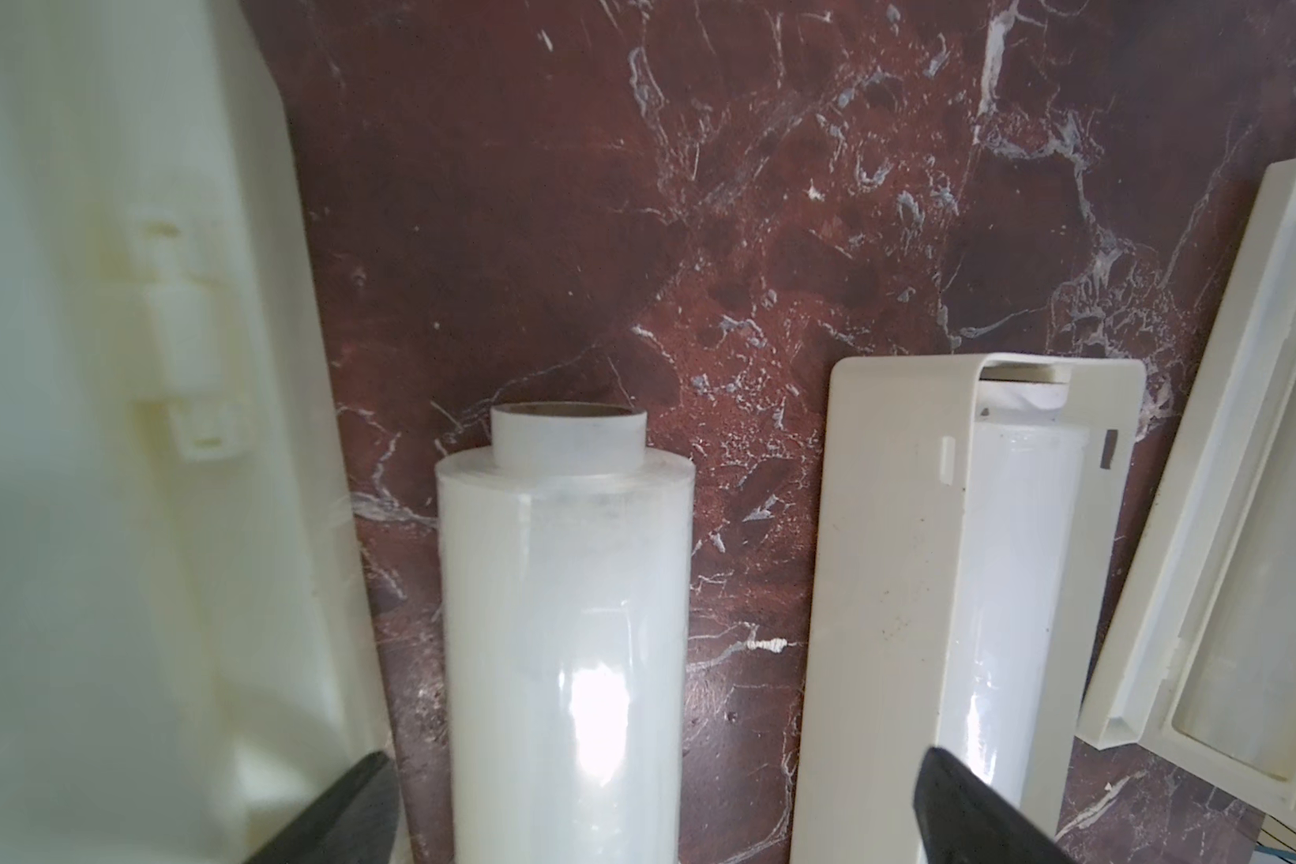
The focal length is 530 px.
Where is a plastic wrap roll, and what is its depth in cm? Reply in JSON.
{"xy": [564, 505], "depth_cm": 11.6}
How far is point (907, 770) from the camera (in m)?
0.185
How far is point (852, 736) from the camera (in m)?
0.209
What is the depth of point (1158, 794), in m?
0.427
